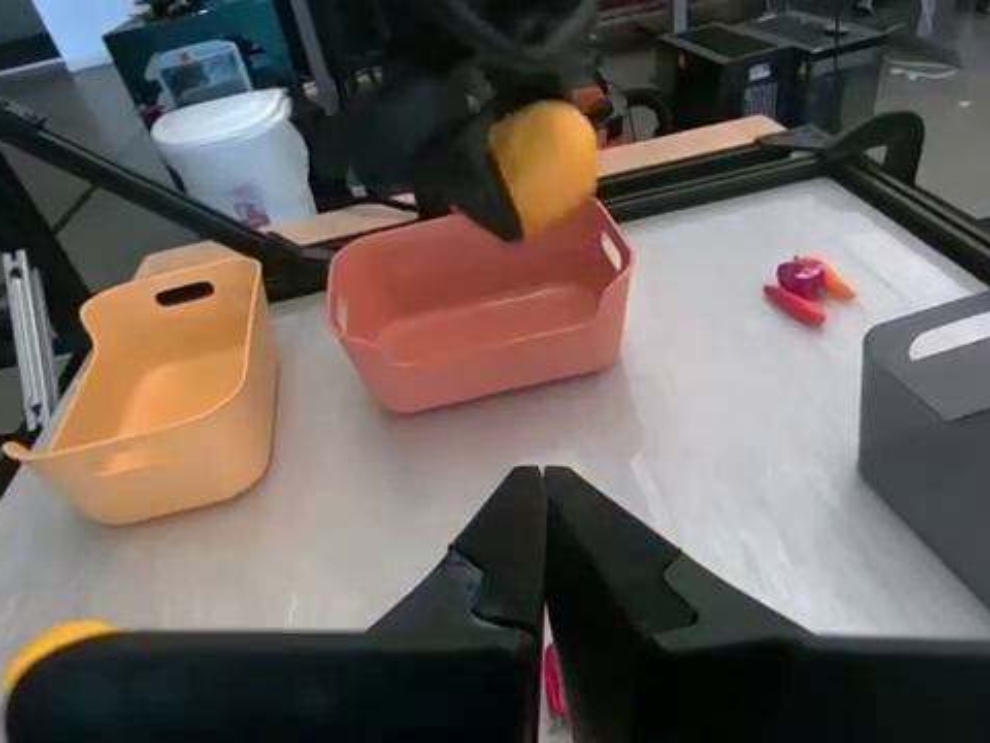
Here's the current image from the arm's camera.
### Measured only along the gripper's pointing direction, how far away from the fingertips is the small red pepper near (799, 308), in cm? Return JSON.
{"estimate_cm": 35.8}

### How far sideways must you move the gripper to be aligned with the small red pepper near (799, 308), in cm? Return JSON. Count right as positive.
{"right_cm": 21.1}

